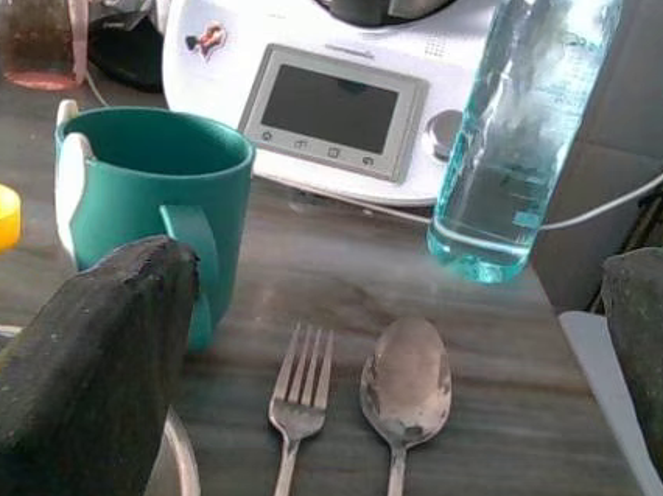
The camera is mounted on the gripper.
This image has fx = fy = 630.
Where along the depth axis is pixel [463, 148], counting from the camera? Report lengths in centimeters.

38.5 centimeters

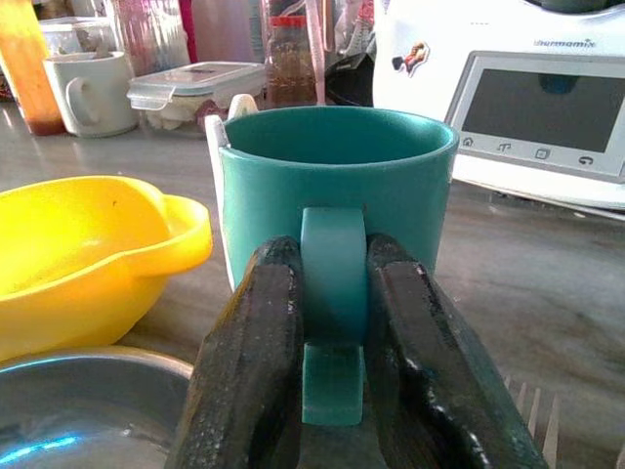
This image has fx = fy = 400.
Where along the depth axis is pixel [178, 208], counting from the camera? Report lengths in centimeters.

19.0 centimeters

